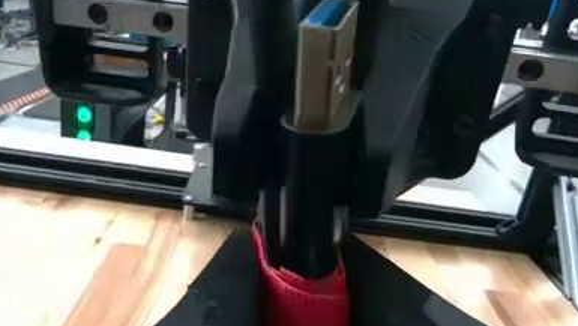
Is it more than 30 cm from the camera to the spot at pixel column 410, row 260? Yes
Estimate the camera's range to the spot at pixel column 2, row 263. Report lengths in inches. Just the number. 16.6
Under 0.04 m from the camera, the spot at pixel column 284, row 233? No
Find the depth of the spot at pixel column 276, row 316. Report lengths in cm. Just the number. 8.5
